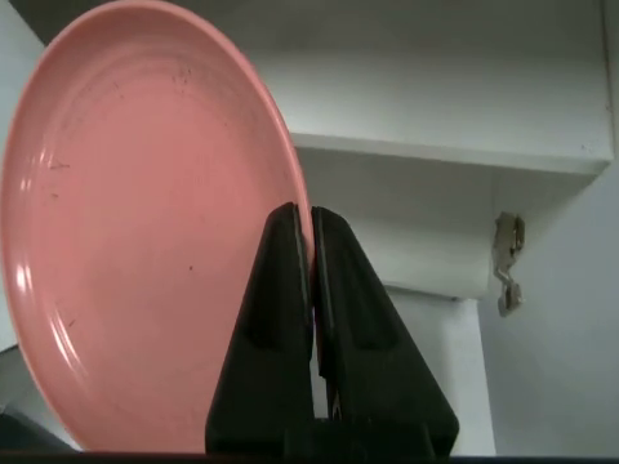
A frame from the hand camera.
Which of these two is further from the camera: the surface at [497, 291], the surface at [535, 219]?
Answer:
surface at [497, 291]
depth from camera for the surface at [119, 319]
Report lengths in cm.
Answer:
18
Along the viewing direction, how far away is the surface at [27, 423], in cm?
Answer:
49
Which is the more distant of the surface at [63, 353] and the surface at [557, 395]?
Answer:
surface at [557, 395]
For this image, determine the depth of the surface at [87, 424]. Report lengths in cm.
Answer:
17
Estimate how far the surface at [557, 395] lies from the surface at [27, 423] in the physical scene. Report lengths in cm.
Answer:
56
